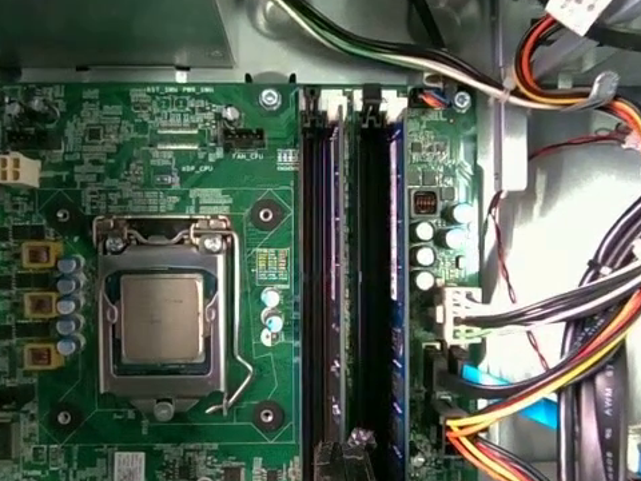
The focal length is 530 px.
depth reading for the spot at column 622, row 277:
150 mm
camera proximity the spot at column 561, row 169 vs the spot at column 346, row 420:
The spot at column 346, row 420
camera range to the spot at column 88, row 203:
195 mm
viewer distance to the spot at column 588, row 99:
179 mm
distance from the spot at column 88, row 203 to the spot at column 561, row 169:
189 mm
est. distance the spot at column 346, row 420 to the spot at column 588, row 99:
139 mm
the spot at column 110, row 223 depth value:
192 mm
